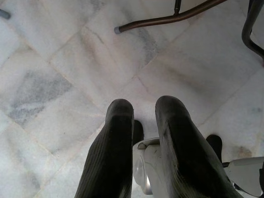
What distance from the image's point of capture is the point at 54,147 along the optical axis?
2.030 ft

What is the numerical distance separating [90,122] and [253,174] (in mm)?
499

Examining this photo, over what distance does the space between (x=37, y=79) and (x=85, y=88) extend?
180 millimetres

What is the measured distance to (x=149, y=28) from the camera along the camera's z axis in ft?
2.10

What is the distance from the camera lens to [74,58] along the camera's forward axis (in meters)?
0.63

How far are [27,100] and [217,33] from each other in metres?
0.77

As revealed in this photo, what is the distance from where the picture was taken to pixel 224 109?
2.108 feet

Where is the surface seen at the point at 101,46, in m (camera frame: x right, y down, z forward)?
(-0.119, -0.193, 0.633)

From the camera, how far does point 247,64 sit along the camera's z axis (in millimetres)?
652

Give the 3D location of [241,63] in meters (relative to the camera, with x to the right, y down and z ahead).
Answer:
(0.422, -0.134, 0.651)

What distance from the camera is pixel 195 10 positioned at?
1.529 feet

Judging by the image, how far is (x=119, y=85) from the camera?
633 millimetres

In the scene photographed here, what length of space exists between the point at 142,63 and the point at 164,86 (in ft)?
0.39

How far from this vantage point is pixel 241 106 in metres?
0.65

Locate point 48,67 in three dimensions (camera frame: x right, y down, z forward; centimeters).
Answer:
(-31.7, -11.4, 62.3)

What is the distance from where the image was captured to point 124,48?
0.64 m

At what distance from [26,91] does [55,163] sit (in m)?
0.29

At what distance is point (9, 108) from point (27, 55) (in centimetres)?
20.8
